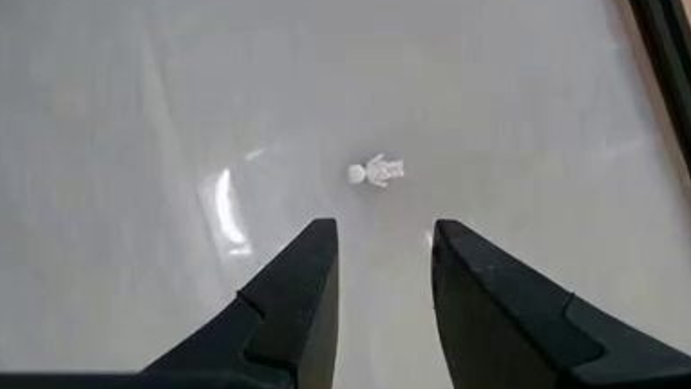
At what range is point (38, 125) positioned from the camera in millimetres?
370

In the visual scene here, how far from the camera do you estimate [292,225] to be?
37.0 cm

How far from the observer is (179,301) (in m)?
0.37

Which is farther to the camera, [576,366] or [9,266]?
[9,266]

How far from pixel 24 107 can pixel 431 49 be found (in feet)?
0.85

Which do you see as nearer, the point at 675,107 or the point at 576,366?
the point at 576,366

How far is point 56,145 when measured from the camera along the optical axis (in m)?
0.37

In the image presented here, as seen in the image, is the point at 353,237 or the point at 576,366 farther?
the point at 353,237

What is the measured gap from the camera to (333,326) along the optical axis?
3.59 inches

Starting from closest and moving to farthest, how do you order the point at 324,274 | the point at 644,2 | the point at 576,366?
the point at 576,366 → the point at 324,274 → the point at 644,2

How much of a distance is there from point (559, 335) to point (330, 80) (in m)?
0.31

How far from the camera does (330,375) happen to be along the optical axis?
92mm

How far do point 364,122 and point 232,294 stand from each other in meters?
0.14

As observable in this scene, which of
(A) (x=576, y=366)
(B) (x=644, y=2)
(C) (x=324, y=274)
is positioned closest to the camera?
(A) (x=576, y=366)

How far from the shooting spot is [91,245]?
371 millimetres

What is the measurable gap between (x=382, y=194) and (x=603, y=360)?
0.31 meters

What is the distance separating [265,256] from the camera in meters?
0.37

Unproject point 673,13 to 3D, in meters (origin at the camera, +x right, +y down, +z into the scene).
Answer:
(0.197, -0.109, 0.348)

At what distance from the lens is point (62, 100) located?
36.9 cm

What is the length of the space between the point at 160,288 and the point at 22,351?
0.10 m

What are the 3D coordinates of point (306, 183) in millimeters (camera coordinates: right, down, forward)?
(-24, -7, 369)

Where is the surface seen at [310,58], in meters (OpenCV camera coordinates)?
(-0.022, -0.085, 0.366)

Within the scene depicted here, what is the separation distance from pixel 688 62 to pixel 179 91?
0.31 meters
